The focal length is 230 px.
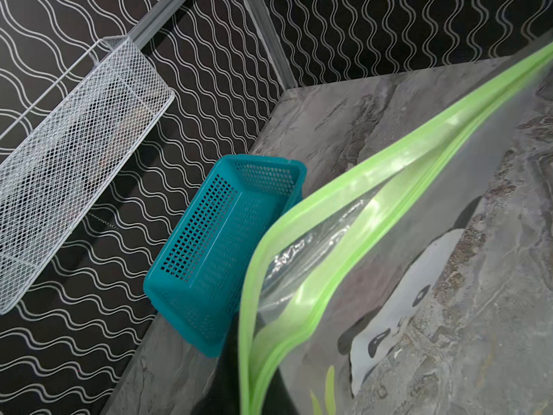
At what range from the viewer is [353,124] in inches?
23.80

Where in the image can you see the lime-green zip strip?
(338, 201)

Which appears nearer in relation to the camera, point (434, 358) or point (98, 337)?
point (434, 358)

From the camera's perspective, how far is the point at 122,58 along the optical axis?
0.323m

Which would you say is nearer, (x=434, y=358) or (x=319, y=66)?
(x=434, y=358)

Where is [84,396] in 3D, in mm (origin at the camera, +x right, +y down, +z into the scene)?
(-426, 393, 488)

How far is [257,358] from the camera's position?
0.071m

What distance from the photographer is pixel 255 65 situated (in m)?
0.746

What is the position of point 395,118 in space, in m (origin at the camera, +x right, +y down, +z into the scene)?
(0.270, -0.192, 0.558)

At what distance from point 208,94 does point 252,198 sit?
0.296 meters

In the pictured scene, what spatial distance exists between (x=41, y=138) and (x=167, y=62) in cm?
34.6

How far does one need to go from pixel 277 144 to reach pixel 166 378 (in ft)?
1.965

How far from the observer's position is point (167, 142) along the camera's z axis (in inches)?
21.54

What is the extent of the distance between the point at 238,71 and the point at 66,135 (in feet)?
1.742

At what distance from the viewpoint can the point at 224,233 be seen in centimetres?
59.8

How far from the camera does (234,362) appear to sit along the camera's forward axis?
6.9 centimetres

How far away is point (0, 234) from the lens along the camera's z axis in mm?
244

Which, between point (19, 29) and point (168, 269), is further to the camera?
point (168, 269)
